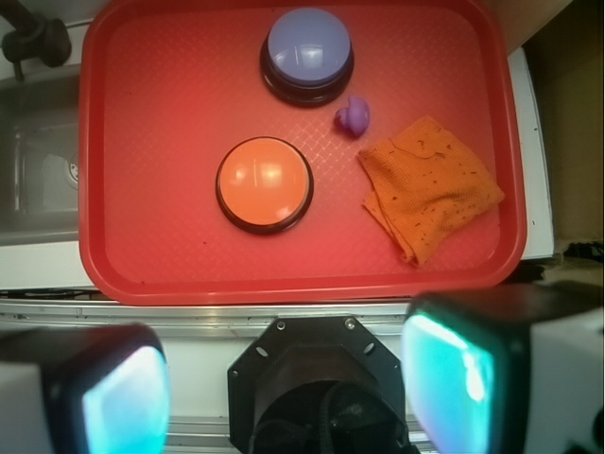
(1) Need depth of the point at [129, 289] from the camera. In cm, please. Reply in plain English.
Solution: 27.9 centimeters from the camera.
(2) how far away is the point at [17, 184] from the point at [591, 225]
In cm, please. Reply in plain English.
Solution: Close to 56.2 centimeters.
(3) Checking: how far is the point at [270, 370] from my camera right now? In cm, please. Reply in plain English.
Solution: Estimated at 26.0 centimeters.
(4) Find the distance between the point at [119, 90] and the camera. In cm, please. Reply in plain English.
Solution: The depth is 29.5 centimeters.
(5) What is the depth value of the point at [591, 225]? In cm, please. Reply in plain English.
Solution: The depth is 26.8 centimeters.
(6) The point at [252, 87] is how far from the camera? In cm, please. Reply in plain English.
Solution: The camera is 29.7 centimeters from the point at [252, 87].
